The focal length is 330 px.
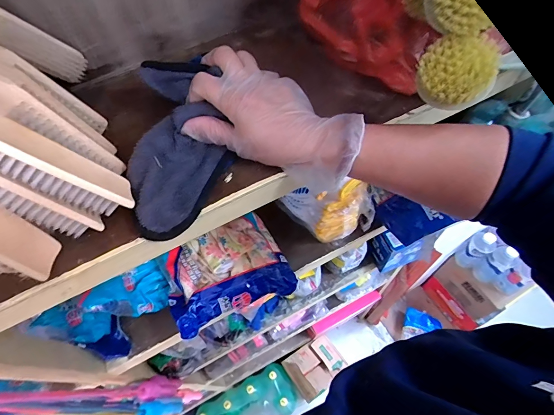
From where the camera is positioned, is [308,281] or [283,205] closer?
[283,205]

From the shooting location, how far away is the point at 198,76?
11.67 inches

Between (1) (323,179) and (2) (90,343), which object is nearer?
(1) (323,179)

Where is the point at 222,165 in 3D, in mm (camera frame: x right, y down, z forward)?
(-52, -40, 310)

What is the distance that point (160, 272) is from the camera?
541 millimetres

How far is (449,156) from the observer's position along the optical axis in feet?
0.867

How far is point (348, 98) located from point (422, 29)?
3.58 inches

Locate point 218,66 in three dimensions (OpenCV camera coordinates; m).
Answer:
(-0.054, -0.131, 0.301)

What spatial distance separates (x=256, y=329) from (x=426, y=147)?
65.3cm

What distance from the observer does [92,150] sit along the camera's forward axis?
28.3 cm

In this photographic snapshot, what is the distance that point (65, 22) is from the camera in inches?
13.69

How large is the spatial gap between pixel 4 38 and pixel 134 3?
0.430 ft

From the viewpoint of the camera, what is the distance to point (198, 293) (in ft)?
1.617

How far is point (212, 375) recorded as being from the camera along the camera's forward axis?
103.7 cm

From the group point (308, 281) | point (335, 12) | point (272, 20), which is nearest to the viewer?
point (335, 12)

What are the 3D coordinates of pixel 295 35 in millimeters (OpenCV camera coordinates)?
(23, -212, 401)

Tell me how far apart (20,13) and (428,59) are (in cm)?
39.3

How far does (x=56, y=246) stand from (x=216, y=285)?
9.98 inches

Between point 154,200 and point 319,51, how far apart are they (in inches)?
10.14

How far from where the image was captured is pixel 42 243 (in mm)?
270

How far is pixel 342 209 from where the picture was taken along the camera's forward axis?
504 mm

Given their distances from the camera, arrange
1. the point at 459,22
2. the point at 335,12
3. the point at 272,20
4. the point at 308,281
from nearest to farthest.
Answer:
the point at 459,22 → the point at 335,12 → the point at 272,20 → the point at 308,281

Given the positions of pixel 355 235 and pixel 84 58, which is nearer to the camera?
pixel 84 58
